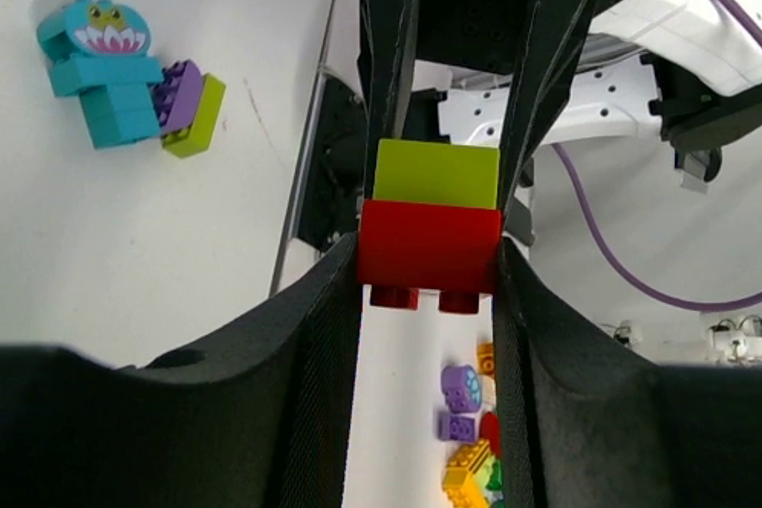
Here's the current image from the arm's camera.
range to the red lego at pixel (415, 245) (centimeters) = 13.4
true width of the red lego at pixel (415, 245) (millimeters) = 18
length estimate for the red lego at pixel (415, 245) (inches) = 1.2
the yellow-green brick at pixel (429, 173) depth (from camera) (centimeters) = 15.4
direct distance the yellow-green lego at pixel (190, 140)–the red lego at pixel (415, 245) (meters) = 0.372
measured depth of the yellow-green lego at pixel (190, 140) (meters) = 0.451
